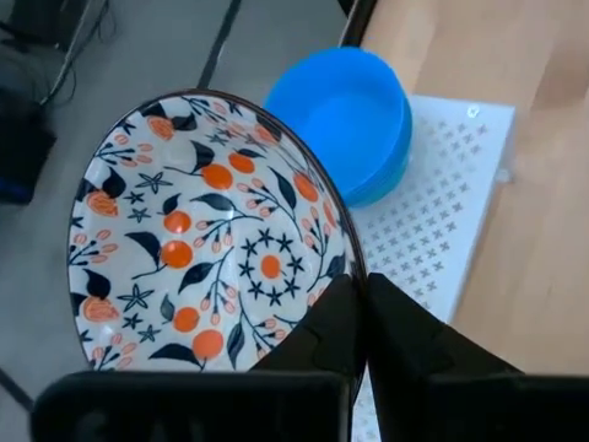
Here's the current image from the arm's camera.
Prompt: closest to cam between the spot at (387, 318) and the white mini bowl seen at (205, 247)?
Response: The closer one is the spot at (387, 318).

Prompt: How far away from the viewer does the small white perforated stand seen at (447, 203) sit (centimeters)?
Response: 30.6cm.

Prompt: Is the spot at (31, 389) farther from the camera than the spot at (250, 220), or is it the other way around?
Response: The spot at (31, 389), it's more distant.

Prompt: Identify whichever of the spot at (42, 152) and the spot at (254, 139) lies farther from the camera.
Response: The spot at (42, 152) is deeper.

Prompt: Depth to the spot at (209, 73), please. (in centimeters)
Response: Somewhere near 184.0cm.

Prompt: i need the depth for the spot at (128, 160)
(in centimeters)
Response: Approximately 15.7cm.

